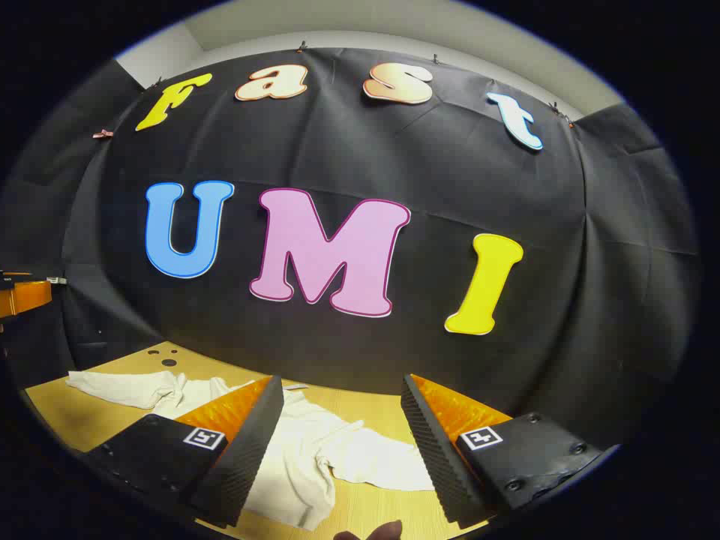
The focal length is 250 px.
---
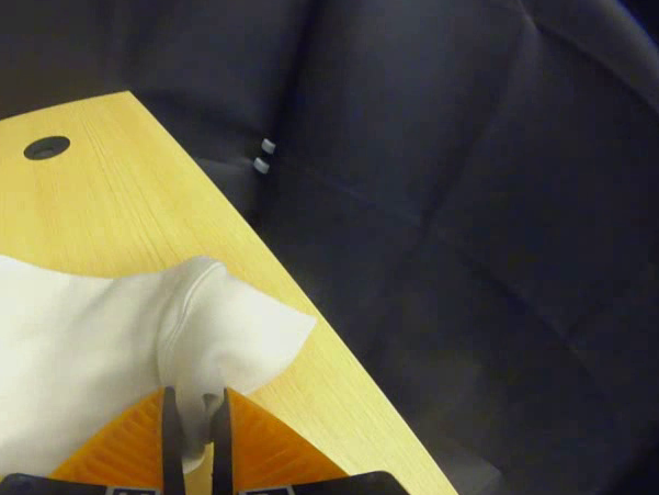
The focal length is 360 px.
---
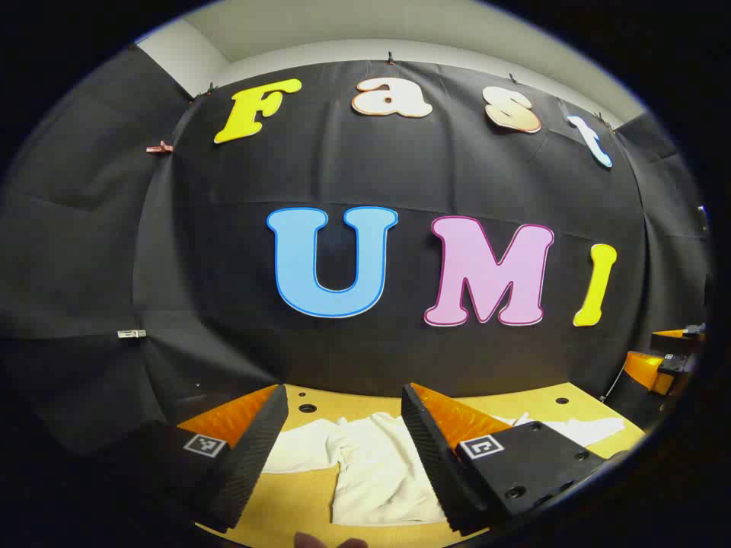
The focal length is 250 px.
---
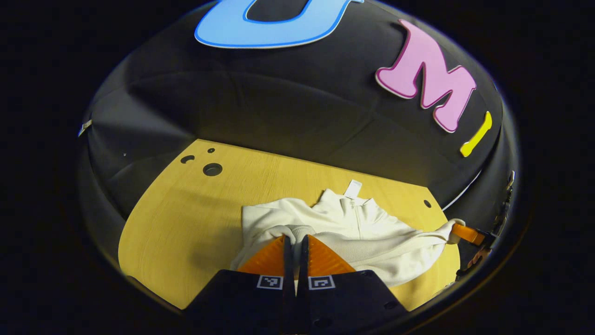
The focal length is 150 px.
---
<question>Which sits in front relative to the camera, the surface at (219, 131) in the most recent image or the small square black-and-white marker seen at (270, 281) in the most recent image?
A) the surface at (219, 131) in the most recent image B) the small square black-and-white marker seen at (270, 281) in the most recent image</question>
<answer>B</answer>
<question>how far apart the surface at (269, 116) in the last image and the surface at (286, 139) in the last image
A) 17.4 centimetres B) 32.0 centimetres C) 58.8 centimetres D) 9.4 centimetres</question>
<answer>D</answer>
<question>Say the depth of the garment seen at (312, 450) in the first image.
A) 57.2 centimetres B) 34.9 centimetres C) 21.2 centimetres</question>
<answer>B</answer>
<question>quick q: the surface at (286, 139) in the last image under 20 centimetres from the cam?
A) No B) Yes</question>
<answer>A</answer>
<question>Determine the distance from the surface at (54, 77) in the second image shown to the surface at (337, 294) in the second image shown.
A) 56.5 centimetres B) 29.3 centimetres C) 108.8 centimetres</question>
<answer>A</answer>
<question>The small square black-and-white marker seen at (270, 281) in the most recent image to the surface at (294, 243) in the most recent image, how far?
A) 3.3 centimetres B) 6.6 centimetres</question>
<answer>B</answer>
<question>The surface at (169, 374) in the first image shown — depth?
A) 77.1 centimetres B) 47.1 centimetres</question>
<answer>B</answer>
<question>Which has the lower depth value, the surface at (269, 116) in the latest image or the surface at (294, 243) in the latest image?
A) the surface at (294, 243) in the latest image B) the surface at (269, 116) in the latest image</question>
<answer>A</answer>
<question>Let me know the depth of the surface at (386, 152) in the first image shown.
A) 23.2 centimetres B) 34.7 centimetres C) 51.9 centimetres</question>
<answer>C</answer>
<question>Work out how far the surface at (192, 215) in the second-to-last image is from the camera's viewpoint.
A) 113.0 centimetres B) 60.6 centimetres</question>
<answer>B</answer>
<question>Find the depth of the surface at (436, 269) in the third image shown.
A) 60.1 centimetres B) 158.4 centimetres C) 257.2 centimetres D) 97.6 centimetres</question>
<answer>A</answer>
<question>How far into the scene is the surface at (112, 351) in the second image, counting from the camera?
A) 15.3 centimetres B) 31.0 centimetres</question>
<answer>A</answer>
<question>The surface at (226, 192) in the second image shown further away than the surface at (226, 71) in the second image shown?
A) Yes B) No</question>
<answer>A</answer>
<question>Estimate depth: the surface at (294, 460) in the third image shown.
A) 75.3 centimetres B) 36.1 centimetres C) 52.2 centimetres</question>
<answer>B</answer>
